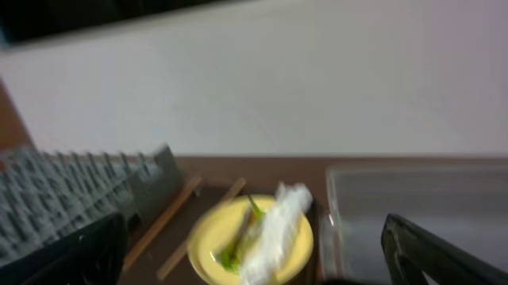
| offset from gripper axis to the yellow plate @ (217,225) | 6 cm left and 24 cm down |
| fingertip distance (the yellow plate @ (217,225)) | 36 cm |
